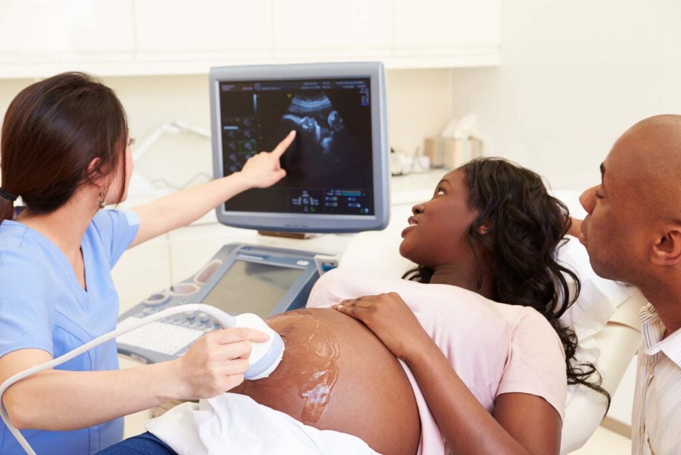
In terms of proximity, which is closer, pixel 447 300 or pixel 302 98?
pixel 447 300

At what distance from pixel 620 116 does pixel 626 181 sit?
192 cm

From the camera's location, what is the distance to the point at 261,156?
1.98 metres

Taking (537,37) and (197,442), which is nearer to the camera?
(197,442)

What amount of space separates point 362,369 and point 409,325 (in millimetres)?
125

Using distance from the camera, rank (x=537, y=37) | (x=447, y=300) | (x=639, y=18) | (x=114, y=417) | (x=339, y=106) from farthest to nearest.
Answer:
(x=537, y=37) → (x=639, y=18) → (x=339, y=106) → (x=447, y=300) → (x=114, y=417)

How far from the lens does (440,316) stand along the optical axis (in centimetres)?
147

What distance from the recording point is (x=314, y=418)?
4.19ft

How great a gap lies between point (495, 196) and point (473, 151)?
7.58 feet

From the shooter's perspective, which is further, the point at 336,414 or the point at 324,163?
the point at 324,163

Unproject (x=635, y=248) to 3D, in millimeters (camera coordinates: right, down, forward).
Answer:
(466, 34, 1241)

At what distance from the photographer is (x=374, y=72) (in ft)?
6.08

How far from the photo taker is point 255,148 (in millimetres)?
2021

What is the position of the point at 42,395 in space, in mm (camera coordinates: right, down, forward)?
(-446, 251, 1177)

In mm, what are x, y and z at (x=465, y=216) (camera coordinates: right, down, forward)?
(276, -25, 1738)

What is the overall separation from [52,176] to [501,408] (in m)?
0.89

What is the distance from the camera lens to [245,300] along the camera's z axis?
193 cm

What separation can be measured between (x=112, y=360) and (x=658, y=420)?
1.06 meters

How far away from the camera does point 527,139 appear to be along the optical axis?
3600 millimetres

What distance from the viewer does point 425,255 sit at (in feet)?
5.75

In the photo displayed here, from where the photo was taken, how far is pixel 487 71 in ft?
12.8

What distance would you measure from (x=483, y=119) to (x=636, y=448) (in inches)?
108

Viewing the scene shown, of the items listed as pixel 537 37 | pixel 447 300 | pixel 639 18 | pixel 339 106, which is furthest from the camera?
pixel 537 37
